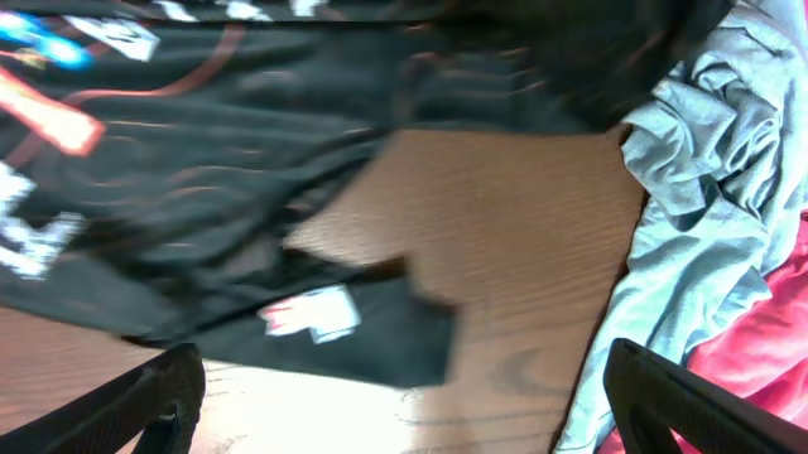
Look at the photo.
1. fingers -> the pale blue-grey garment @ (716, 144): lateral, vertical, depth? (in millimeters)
202 mm to the right, 10 mm up, 189 mm forward
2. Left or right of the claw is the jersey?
Left
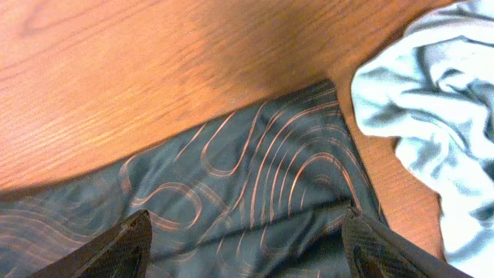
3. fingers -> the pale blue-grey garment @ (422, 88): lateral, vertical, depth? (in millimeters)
133 mm to the right, 27 mm up, 115 mm forward
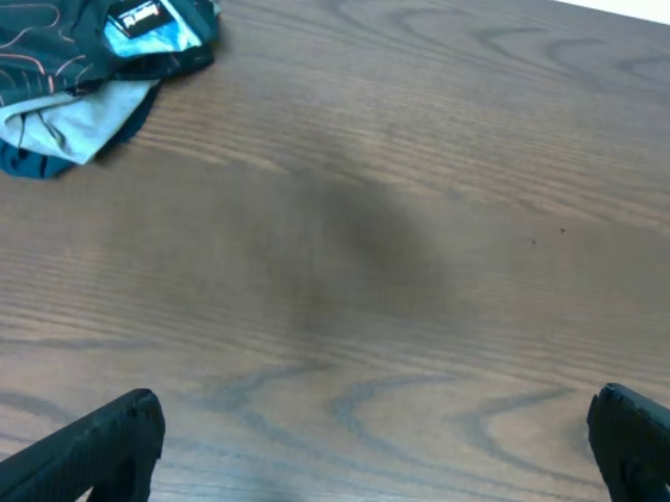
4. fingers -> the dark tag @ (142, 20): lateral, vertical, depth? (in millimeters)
205 mm to the left, 79 mm up, 369 mm forward
